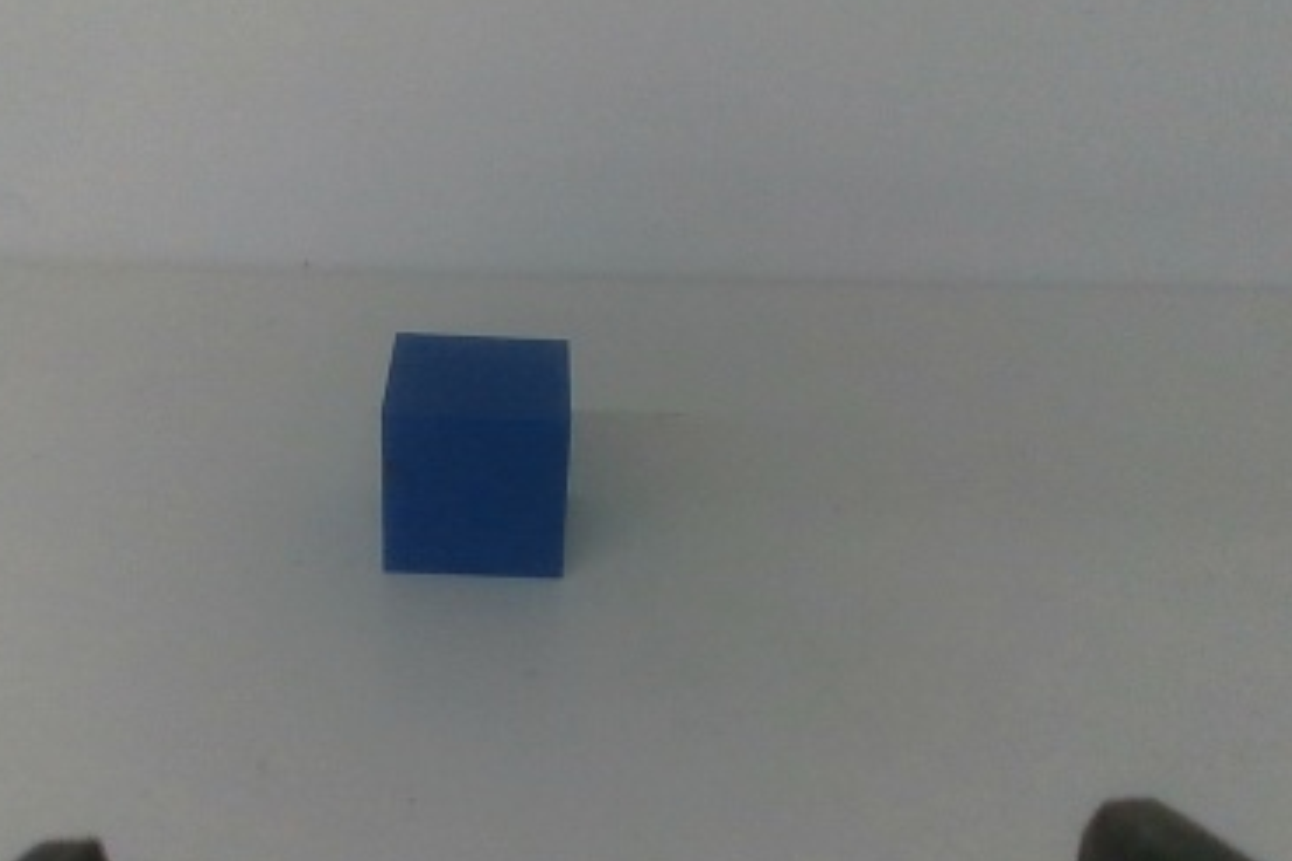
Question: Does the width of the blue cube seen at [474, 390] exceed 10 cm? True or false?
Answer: false

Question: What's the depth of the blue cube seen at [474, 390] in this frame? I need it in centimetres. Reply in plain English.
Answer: I'd say 42 cm.

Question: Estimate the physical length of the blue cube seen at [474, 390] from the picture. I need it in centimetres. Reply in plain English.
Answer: 7 cm.

